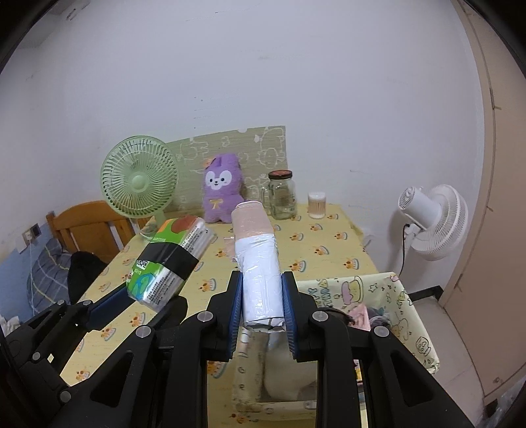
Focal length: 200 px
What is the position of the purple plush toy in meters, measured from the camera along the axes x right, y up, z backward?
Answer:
(-0.119, 0.161, -0.620)
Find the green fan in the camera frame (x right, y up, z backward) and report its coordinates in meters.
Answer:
(-0.299, 0.140, -0.420)
